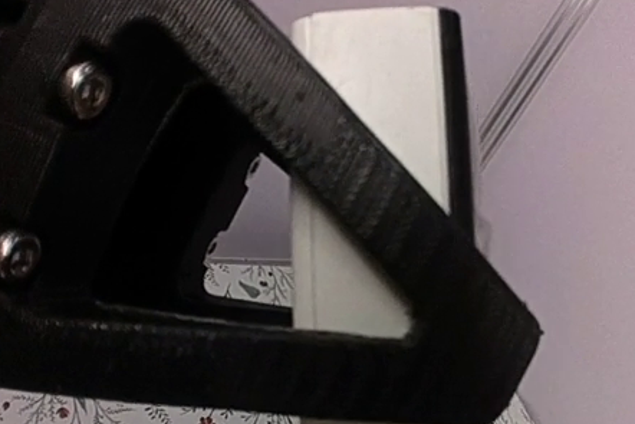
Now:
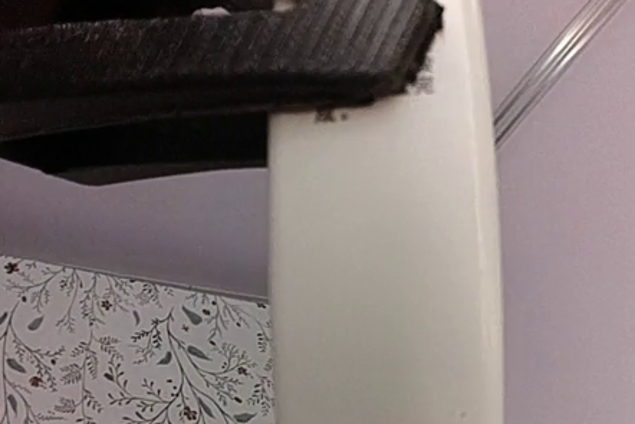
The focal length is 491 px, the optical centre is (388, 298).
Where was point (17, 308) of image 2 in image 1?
hidden
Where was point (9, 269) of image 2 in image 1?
hidden
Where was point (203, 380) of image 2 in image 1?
hidden
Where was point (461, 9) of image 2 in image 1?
moved
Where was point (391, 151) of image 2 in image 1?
moved
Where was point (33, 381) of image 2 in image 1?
hidden
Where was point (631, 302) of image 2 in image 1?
out of view
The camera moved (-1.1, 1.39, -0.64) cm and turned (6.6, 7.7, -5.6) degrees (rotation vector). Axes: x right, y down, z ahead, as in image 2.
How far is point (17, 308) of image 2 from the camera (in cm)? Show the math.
Same point in image 1: hidden, so can't triangulate
Depth ≈ 40.8 cm
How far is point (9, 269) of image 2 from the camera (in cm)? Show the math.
Same point in image 1: hidden, so can't triangulate
Depth ≈ 42.8 cm
